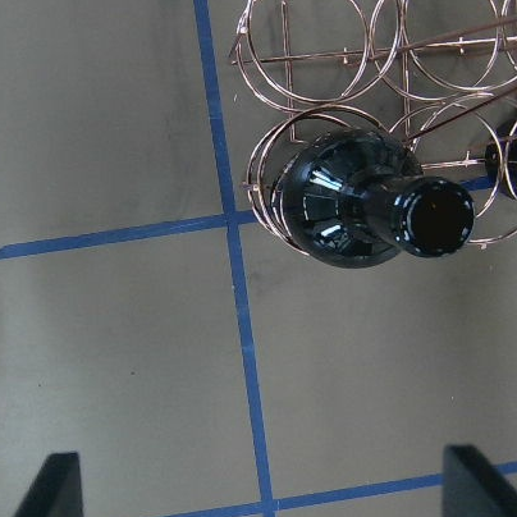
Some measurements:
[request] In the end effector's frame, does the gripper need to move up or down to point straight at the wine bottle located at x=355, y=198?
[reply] up
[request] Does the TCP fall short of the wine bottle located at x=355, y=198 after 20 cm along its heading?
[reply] no
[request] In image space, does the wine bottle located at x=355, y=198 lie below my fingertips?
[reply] no
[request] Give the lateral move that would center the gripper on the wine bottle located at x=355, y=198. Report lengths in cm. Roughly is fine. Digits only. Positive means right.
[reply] 5
